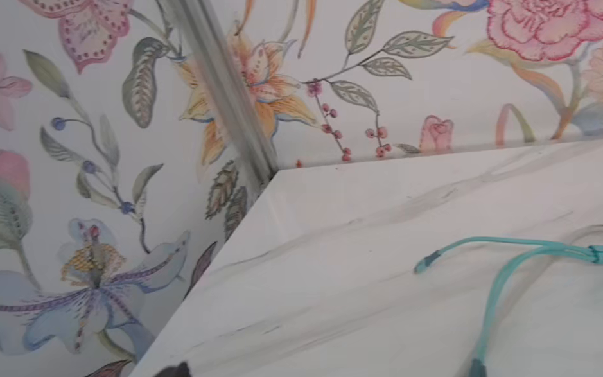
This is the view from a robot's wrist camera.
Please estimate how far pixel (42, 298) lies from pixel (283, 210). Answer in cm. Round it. 24 cm
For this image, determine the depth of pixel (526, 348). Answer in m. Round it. 0.30 m
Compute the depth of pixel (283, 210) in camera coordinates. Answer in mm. 565 mm
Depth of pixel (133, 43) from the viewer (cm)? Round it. 53 cm
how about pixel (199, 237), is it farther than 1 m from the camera No
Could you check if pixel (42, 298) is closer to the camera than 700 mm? Yes
